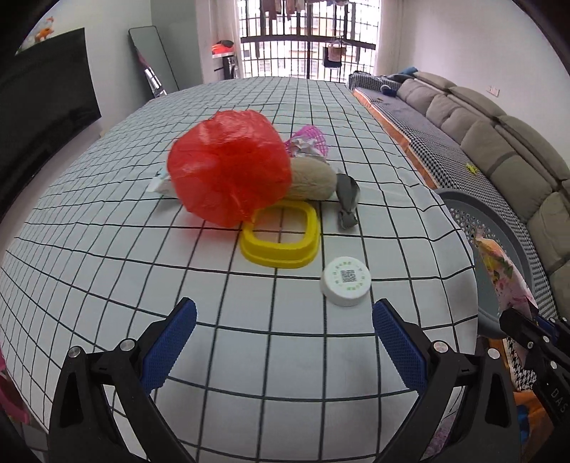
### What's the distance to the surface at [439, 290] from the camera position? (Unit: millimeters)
157 mm

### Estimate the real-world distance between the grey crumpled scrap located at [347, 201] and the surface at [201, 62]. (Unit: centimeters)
239.3 cm

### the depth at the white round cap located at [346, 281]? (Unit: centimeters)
15.6 cm

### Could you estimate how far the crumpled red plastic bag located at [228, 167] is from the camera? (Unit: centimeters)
14.6 cm

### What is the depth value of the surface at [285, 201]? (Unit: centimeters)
20.3 cm

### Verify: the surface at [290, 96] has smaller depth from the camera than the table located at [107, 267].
no

